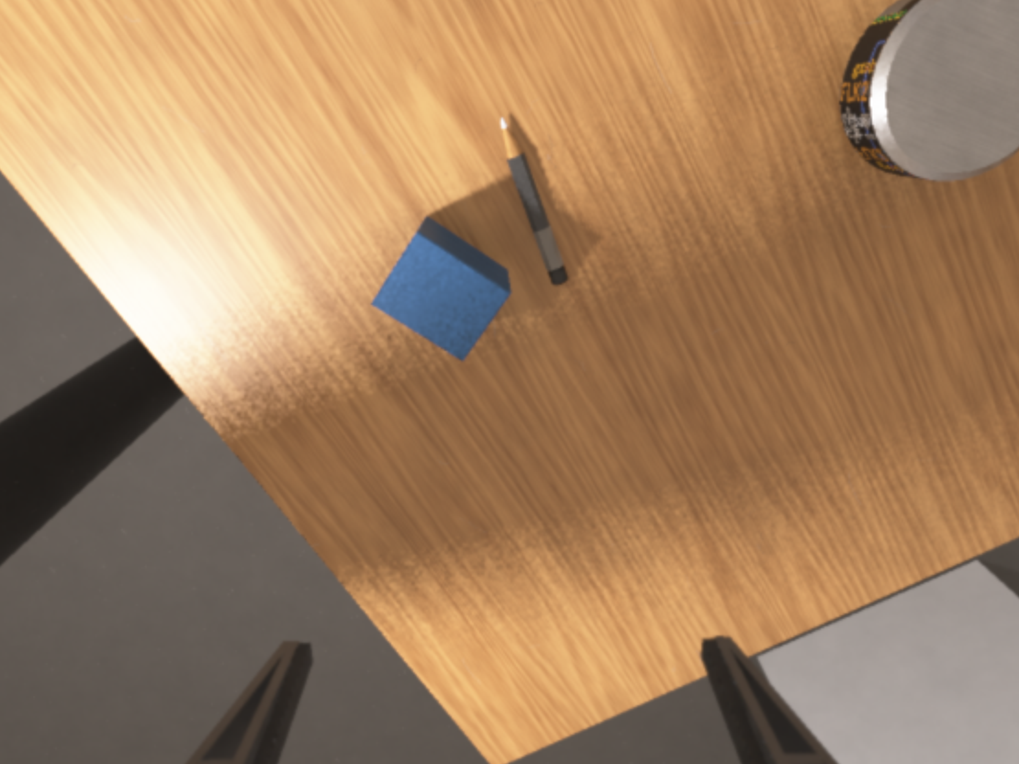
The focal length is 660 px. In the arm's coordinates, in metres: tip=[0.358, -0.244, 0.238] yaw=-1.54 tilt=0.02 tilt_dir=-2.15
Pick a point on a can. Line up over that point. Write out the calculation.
Can: at (953, 78)
Spot straight below the gripper: (492, 315)
Error right in the image ~ 0.202 m
Error up in the image ~ 0.097 m
Image right, in the arm's axes = (cos(yaw), sin(yaw)) = (cos(-1.54), sin(-1.54)) = (0.031, -1.000)
Image up, in the arm's axes = (-sin(yaw), cos(yaw)) = (1.000, 0.031)
Move = error right * image right + error up * image up = 0.202 * (0.031, -1.000) + 0.097 * (1.000, 0.031) = (0.103, -0.199) m
Goal = tip + move = (0.358, -0.244) + (0.103, -0.199) = (0.461, -0.443) m
Distance to move = sqrt(0.103**2 + (-0.199)**2) = 0.224 m
Lined up before the move (within 0.02 m)? 0.224 >= 0.02, so no
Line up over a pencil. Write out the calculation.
Pencil: at (535, 208)
Spot straight below the gripper: (492, 315)
Error right in the image ~ 0.022 m
Error up in the image ~ 0.042 m
Image right, in the arm's axes = (cos(yaw), sin(yaw)) = (cos(-1.54), sin(-1.54)) = (0.031, -1.000)
Image up, in the arm's axes = (-sin(yaw), cos(yaw)) = (1.000, 0.031)
Move = error right * image right + error up * image up = 0.022 * (0.031, -1.000) + 0.042 * (1.000, 0.031) = (0.043, -0.021) m
Goal = tip + move = (0.358, -0.244) + (0.043, -0.021) = (0.401, -0.265) m
Distance to move = sqrt(0.043**2 + (-0.021)**2) = 0.048 m
Lined up before the move (within 0.02 m)? 0.048 >= 0.02, so no
